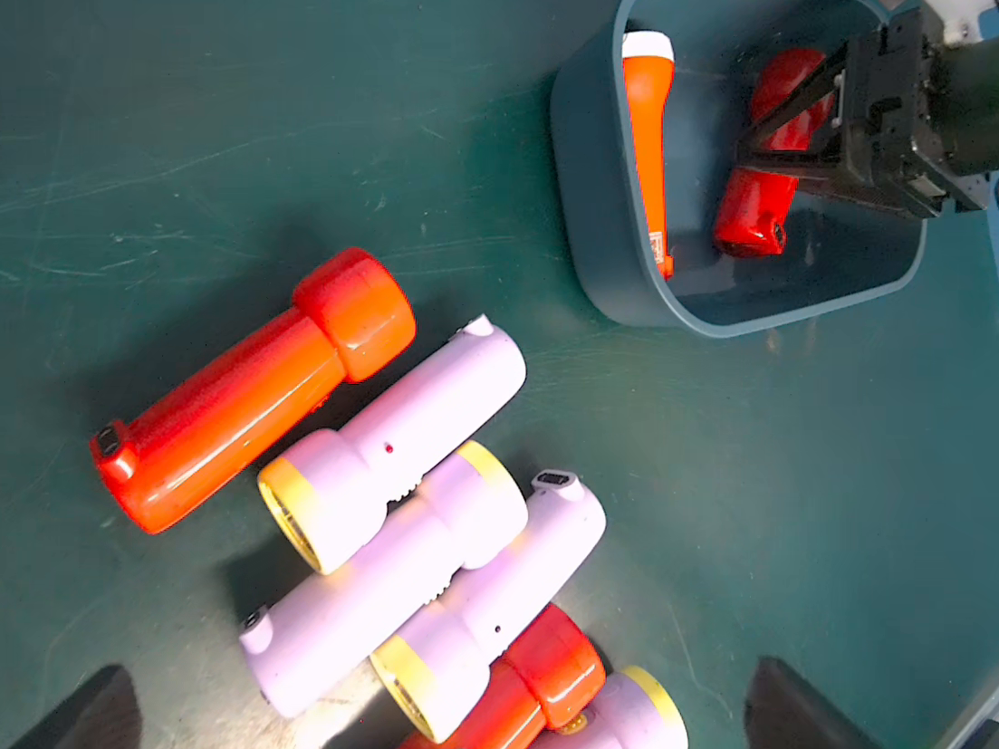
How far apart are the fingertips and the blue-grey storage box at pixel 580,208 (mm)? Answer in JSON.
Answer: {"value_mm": 246}
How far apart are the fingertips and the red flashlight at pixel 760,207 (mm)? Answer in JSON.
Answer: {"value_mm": 342}
